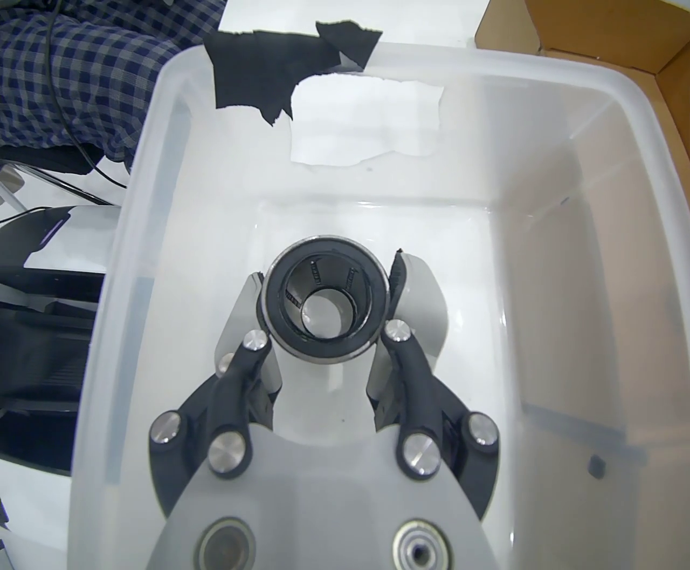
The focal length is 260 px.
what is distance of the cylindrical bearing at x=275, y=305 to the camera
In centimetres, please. about 10.3 centimetres
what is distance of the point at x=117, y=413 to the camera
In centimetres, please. about 8.1 centimetres
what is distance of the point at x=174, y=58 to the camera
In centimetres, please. about 9.4 centimetres
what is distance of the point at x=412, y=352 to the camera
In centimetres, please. about 8.3 centimetres
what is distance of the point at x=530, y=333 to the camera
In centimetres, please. about 14.3 centimetres
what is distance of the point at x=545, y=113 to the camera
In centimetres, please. about 10.8 centimetres
